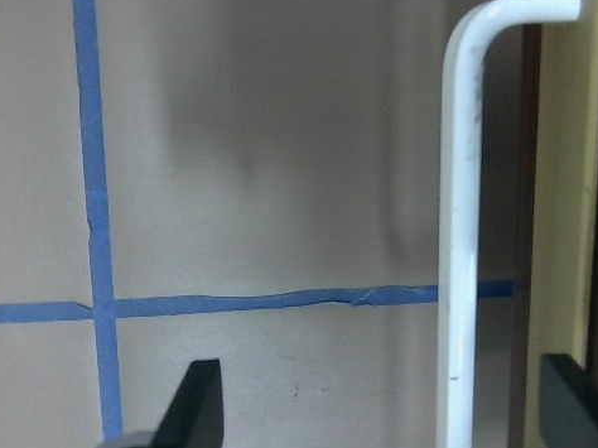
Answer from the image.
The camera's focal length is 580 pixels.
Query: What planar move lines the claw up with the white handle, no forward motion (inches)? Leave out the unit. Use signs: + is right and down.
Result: (1.0, -3.7)
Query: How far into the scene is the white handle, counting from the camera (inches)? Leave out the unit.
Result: 5.7
